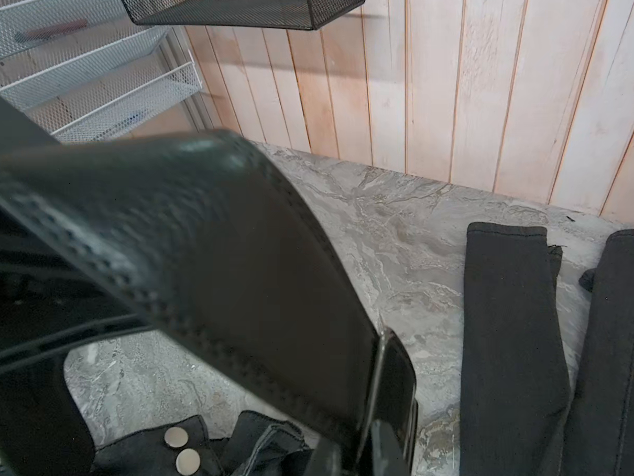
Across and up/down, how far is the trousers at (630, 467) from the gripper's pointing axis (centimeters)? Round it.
21 cm right, then 18 cm down.
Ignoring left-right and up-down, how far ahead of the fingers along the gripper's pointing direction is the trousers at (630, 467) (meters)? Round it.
Around 0.11 m.
